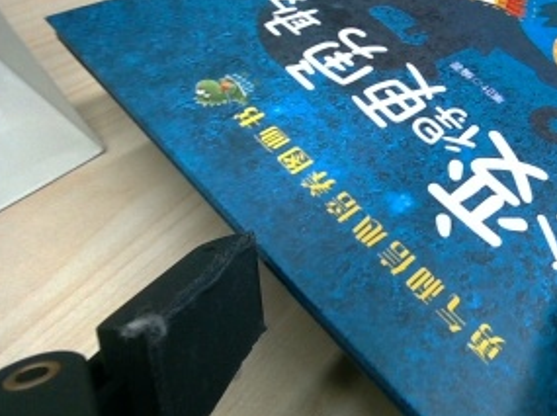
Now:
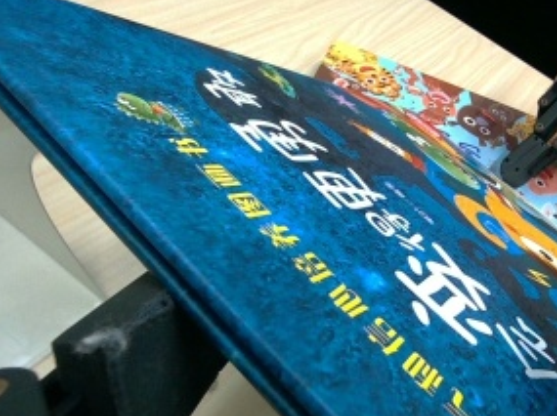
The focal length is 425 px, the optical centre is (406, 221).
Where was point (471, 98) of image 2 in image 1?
out of view
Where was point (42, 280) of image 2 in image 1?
[16, 110]
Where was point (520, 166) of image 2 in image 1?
out of view
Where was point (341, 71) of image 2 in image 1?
out of view
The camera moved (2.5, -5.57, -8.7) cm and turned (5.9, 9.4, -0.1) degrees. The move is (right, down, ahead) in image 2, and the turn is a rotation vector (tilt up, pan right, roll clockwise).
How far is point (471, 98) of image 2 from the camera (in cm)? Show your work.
Same point in image 1: out of view, so can't triangulate
Estimated depth: about 40.8 cm
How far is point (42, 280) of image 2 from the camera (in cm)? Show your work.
Same point in image 1: (16, 110)
Lens distortion: small
Without the rotation = (16, 110) rotated by (-5.9, -9.4, 0.1) degrees = (-124, 138)
Parallax in x = -124 - 42 = -166 px
Pixels from centre = -124 - 406 = -530 px
Depth = (focal length * move right - pixels from centre * move ahead) / parallax = (425 * 2.5 - (-530) * (-8.7)) / (-166) = (1062.5 - 4611) / (-166) = -3548.5 / (-166) = 21.4 cm
